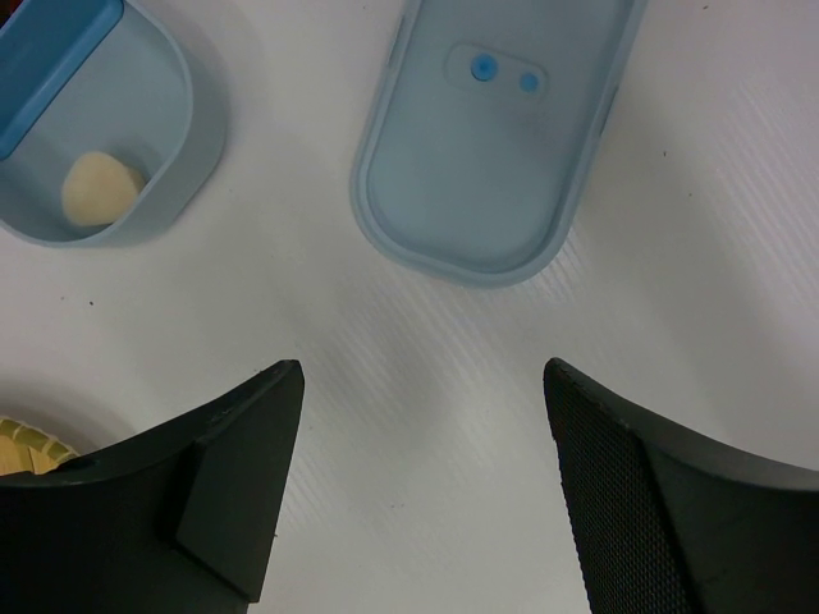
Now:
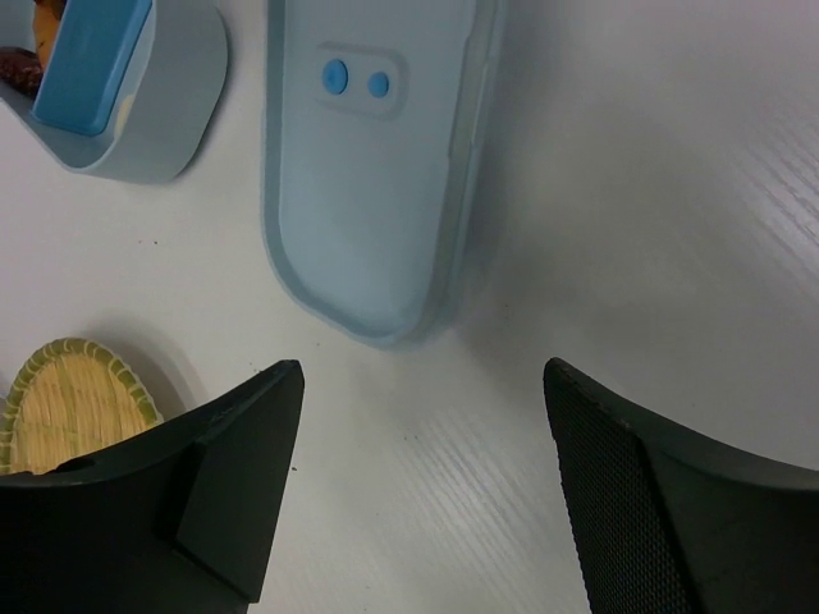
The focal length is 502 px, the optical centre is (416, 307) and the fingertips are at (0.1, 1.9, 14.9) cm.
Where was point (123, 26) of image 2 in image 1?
[75, 37]
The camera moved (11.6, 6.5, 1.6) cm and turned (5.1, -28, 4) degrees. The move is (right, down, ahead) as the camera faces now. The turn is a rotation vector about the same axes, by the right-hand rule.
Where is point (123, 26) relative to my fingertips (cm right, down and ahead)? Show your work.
Same point in image 1: (75, 37)
Lens distortion: small
Without the rotation = (75, 37) rotated by (-5.1, 28, -4) degrees = (355, 144)
Parallax in x = 355 - 123 = 232 px
Pixels from centre = 355 - 416 = -61 px
Depth = (focal length * move right - pixels from centre * move ahead) / parallax = (502 * 11.6 - (-61) * 1.6) / 232 = (5823.2 - (-97.6)) / 232 = 5920.8 / 232 = 25.5 cm
Right of the camera ~ -15.1 cm
Down from the camera ~ -14.5 cm
From the fingertips = (right, down, depth) - fingertips = (-15.1, -14.5, 25.5) - (0.1, 1.9, 14.9) = (-15.2, -16.4, 10.6) cm
Would closing now pinch that exact spot? no
